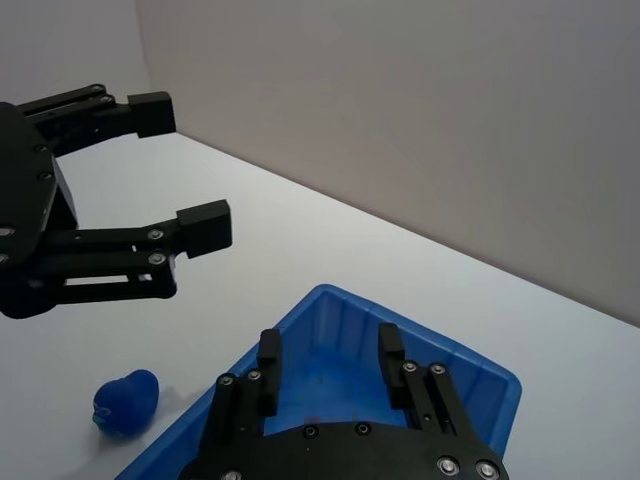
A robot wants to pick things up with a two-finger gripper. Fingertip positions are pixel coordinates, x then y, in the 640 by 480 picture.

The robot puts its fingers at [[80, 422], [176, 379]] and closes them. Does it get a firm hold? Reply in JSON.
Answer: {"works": true}

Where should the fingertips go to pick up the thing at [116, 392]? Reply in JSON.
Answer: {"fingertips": [[104, 444], [157, 374]]}

